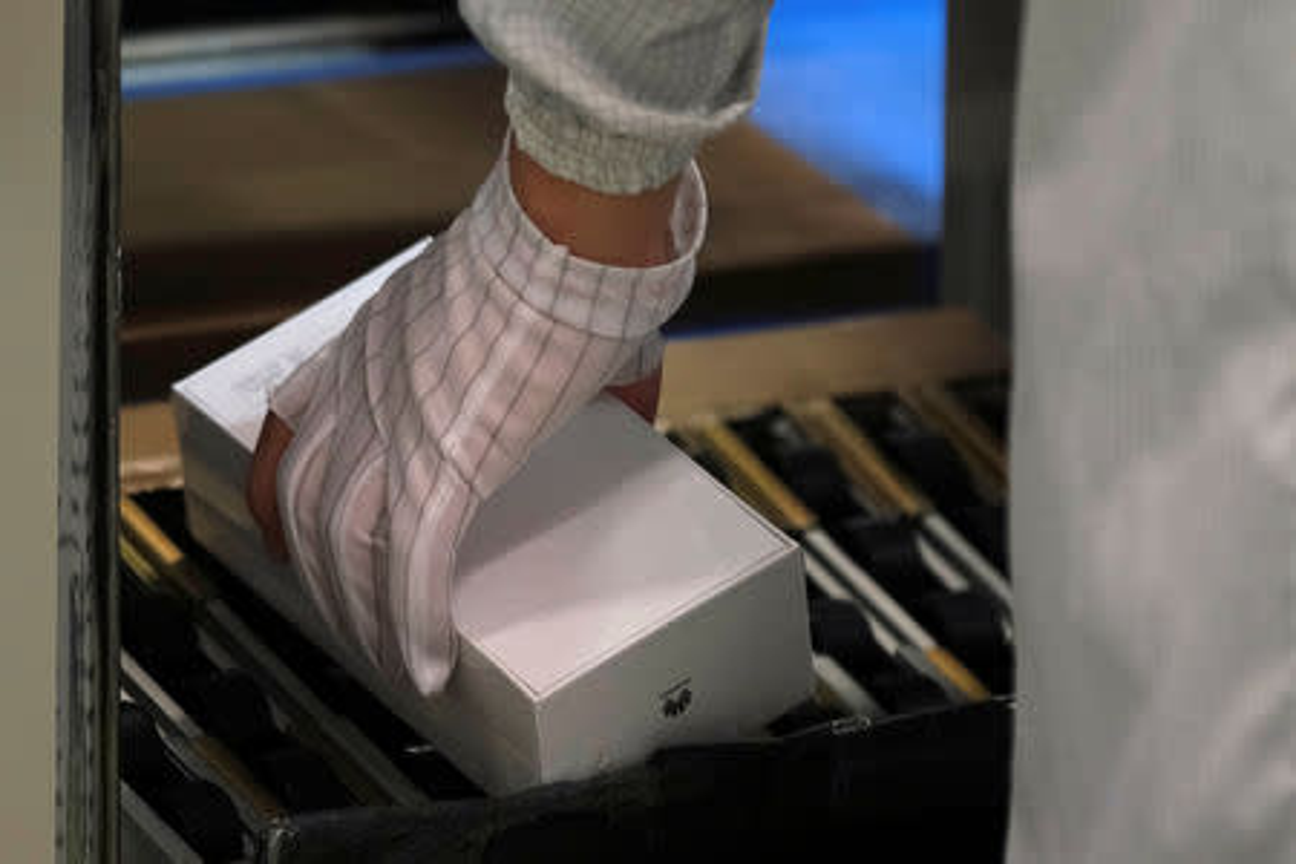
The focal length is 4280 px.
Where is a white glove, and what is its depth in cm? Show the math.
Position in the image: (450, 413)
Edges: (312, 597), (692, 165)
Span in the image = √((692 - 312)² + (597 - 165)²) = 575 px
Actual span ≈ 17.5 cm
Depth = focal length · actual span / span in the image = 4280 · 17.5 / 575 = 130.3 cm
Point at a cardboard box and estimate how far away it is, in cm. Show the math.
Position in the image: (548, 583)
Edges: (180, 427), (807, 692)
Span in the image = √((807 - 180)² + (692 - 427)²) = 681 px
Actual span ≈ 21.7 cm
Depth = focal length · actual span / span in the image = 4280 · 21.7 / 681 = 136.4 cm
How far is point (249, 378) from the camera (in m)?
1.47
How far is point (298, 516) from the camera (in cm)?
135.1
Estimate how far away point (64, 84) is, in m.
1.12
